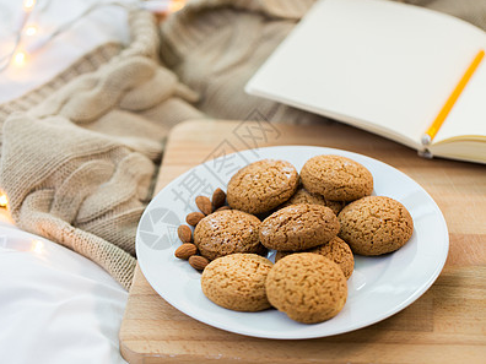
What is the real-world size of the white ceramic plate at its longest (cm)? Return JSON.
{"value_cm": 21.2}
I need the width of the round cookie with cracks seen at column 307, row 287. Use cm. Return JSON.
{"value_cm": 5.1}
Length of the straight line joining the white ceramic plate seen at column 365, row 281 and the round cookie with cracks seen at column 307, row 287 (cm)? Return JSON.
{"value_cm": 6.0}
